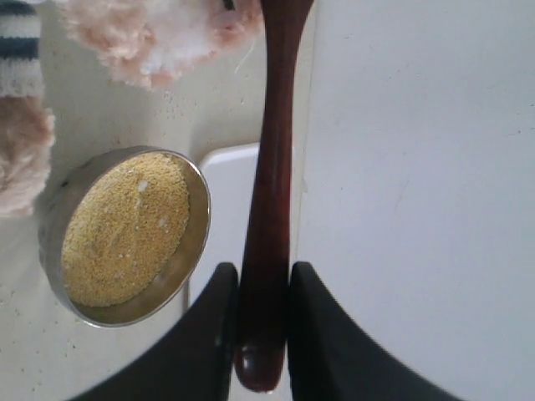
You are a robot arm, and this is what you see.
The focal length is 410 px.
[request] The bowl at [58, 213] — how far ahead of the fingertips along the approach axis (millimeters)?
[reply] 137 mm
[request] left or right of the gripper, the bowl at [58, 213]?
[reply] left
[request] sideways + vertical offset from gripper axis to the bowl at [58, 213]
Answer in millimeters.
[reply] left: 128 mm / down: 37 mm
